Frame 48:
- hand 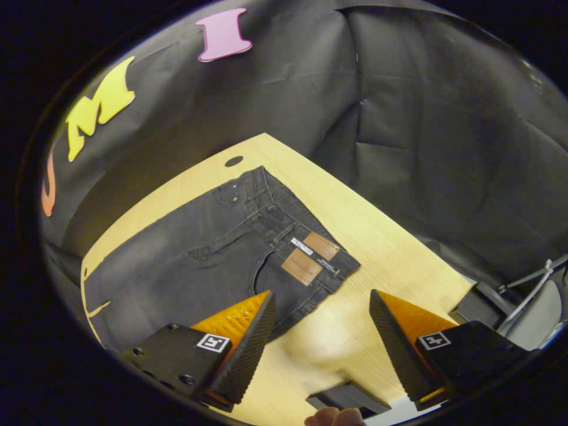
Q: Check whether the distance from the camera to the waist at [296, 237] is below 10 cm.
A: No.
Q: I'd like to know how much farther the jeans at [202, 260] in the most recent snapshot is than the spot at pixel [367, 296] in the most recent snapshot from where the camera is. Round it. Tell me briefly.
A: Estimated 9 cm.
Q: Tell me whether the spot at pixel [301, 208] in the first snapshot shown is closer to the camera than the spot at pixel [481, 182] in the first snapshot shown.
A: Yes.
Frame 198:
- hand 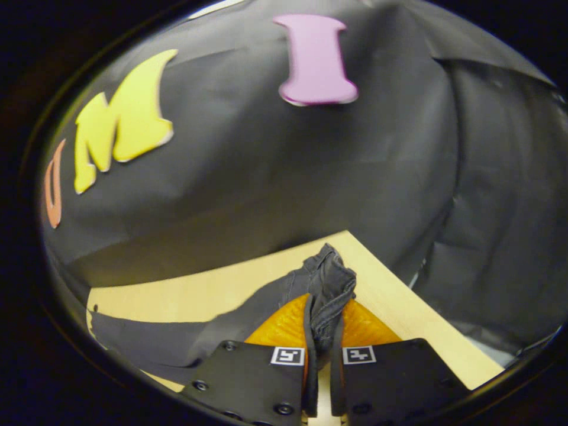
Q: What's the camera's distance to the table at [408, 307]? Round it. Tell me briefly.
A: Close to 17 cm.
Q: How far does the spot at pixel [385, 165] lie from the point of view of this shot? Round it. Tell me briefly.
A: 39 cm from the camera.
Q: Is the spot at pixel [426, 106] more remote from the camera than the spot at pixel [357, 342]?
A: Yes.
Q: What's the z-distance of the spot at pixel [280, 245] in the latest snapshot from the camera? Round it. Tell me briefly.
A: Approximately 44 cm.
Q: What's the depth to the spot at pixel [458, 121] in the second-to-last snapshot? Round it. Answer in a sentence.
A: It's 37 cm away.
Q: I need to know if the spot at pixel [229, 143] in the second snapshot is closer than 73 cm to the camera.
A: Yes.
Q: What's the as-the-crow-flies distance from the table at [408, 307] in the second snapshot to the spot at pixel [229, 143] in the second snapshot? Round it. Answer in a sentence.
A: It's about 39 cm.
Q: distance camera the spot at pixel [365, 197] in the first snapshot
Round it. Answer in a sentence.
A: The spot at pixel [365, 197] in the first snapshot sits about 96 cm away.
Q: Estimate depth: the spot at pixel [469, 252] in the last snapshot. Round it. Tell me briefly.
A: Somewhere near 42 cm.
